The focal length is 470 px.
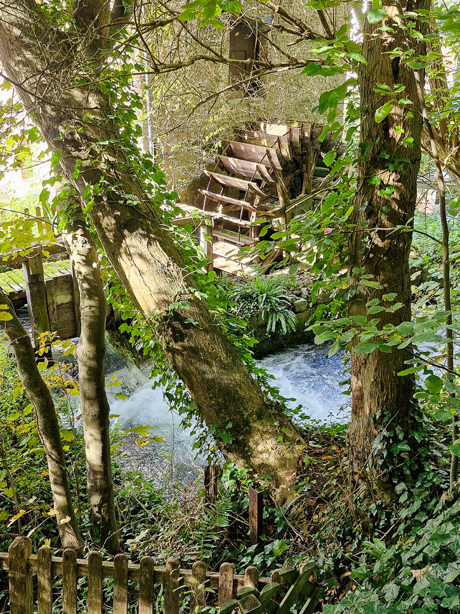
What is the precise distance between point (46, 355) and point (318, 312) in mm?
5288

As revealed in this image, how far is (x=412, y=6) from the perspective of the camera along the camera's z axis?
2.21 m

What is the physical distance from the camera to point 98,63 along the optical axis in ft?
10.5

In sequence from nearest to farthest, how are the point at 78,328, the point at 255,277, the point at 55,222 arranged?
the point at 55,222, the point at 78,328, the point at 255,277

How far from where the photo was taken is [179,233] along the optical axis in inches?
143

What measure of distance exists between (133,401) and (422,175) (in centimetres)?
568

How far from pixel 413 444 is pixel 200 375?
4.47 feet

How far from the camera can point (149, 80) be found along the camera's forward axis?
3775mm

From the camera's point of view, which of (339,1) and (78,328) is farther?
(78,328)

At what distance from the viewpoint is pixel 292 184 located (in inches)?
543

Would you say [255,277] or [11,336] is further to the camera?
[255,277]

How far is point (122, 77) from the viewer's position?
3298 millimetres

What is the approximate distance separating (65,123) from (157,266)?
1.12 metres

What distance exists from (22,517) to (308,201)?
1107 cm

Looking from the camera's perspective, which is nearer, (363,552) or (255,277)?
(363,552)

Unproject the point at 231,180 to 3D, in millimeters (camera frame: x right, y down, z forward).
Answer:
(32, -3127, 11638)

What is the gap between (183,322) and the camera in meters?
3.17

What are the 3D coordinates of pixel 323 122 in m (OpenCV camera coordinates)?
(2.72, -5.39, 13.70)

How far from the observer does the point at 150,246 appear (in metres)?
3.22

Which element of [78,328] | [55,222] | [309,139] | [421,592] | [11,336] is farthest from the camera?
[309,139]

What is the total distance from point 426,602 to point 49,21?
3672 millimetres

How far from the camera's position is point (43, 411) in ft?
10.1

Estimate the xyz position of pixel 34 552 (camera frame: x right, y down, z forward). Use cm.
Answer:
(-150, 188, 364)
